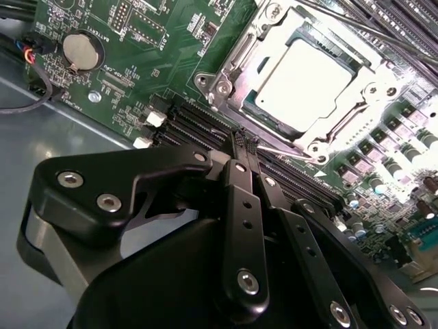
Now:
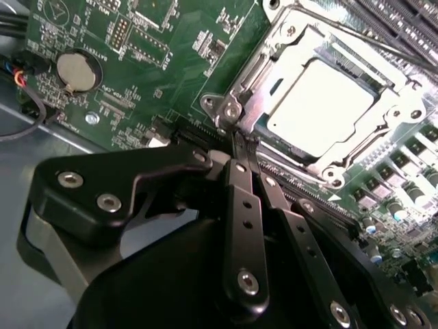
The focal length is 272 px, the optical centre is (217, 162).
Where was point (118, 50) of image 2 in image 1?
[119, 31]
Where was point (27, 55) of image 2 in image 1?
[35, 36]
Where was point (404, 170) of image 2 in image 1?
[383, 145]
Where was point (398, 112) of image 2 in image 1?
[375, 89]
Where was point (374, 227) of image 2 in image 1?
[357, 202]
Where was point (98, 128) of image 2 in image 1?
[99, 106]
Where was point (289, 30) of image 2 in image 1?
[274, 12]
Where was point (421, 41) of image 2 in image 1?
[393, 23]
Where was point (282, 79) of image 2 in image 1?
[268, 58]
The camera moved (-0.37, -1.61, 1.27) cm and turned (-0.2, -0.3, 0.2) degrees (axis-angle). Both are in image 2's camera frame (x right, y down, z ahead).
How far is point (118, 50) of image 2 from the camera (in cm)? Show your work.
Match in image 1: (119, 31)
Lens distortion: small
Corrected for the turn = (119, 31) rotated by (0.2, 0.3, -0.2) degrees = (120, 30)
Shift in y = 30 - 50 = -20 px
Pixels from centre = 30 - 162 = -132 px
Depth = (focal length * move down - pixels from centre * move ahead) / shift = (272 * (-1.61) - (-132) * 1.27) / (-20) = (-437.92 - (-167.64)) / (-20) = -270.28 / (-20) = 13.5 cm
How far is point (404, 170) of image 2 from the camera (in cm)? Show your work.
Match in image 1: (383, 145)
Lens distortion: small
Corrected for the turn = (383, 145) rotated by (0.2, 0.3, -0.2) degrees = (385, 143)
Shift in y = 143 - 170 = -27 px
Pixels from centre = 143 - 162 = -19 px
Depth = (focal length * move down - pixels from centre * move ahead) / shift = (272 * (-1.61) - (-19) * 1.27) / (-27) = (-437.92 - (-24.13)) / (-27) = -413.79 / (-27) = 15.3 cm
